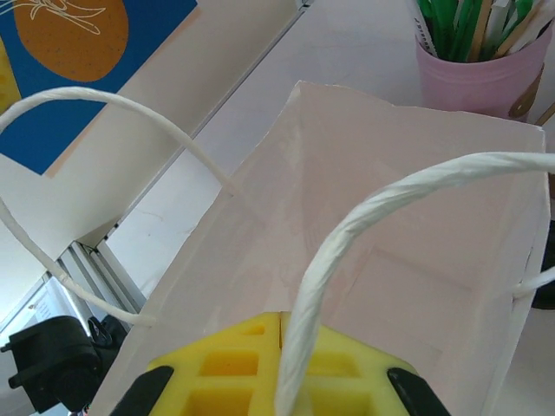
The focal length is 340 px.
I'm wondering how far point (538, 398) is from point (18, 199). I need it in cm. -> Somewhere around 72.1 centimeters.
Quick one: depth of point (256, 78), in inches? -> It's roughly 25.9 inches from the lens.
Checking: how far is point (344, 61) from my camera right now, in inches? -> Somewhere near 22.6 inches.
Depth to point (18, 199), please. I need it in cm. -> It's about 55.7 centimeters away.
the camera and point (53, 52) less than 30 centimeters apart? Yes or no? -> No.
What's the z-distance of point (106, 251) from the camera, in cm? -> I'd say 60.8 centimeters.
